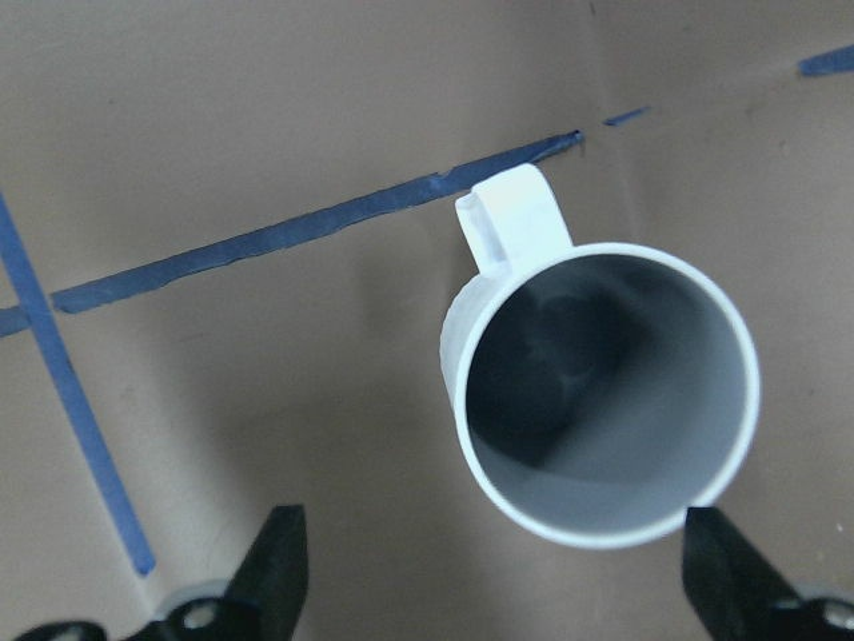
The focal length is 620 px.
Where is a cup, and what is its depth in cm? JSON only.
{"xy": [599, 393], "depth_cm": 25.1}
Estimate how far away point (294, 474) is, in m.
0.262
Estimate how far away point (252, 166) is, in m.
0.242
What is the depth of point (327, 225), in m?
0.247
